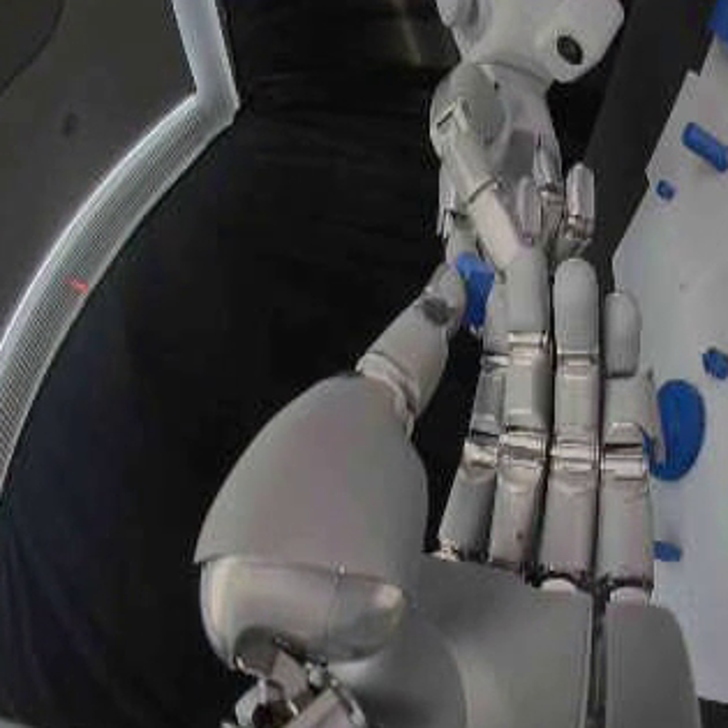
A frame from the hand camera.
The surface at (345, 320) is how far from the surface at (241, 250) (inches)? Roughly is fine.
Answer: Roughly 18 in.
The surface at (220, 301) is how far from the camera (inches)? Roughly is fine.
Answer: 37 in, roughly.
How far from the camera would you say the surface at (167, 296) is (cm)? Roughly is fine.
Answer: Close to 100 cm.
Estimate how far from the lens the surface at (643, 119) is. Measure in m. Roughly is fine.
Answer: The camera is 0.24 m from the surface at (643, 119).
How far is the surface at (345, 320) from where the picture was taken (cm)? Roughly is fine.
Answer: Approximately 83 cm.
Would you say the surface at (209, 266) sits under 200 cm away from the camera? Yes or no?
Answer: Yes
